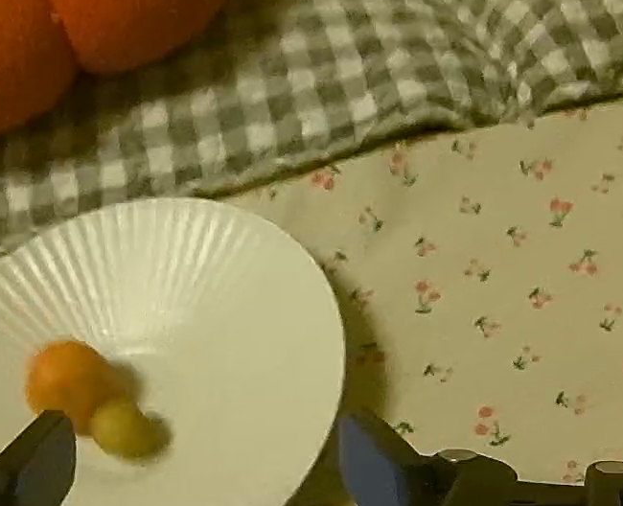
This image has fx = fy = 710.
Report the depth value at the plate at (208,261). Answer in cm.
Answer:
35.5 cm
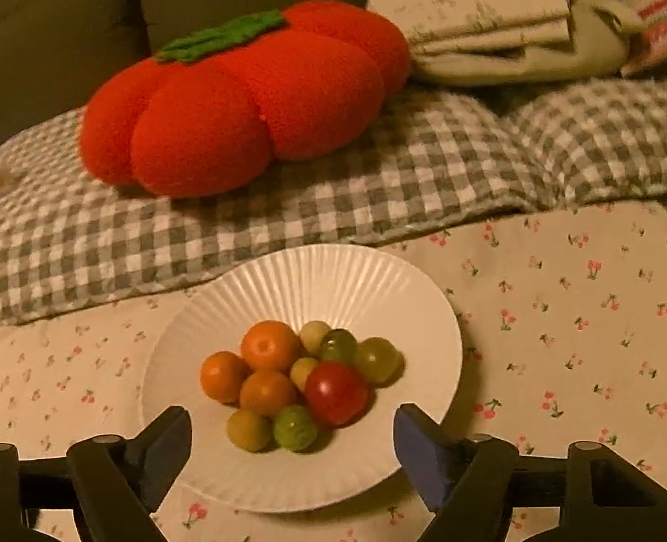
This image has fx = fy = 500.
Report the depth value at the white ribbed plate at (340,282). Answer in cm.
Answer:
37.6 cm
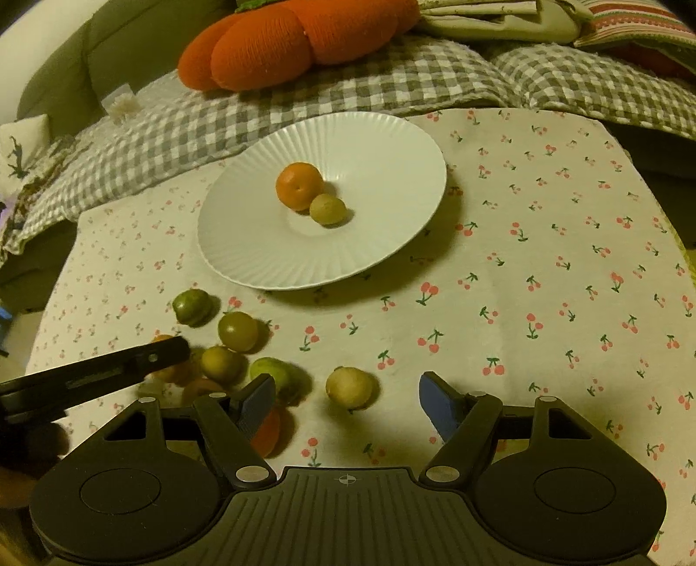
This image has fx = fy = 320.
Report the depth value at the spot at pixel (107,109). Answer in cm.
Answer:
45.1 cm
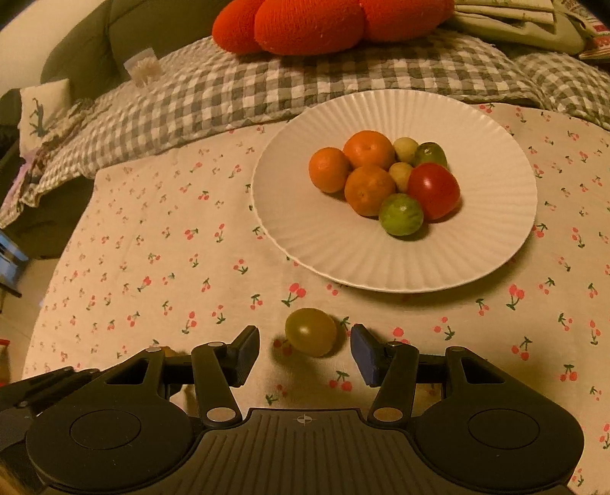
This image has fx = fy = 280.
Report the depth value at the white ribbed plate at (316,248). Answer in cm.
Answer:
17.5 cm
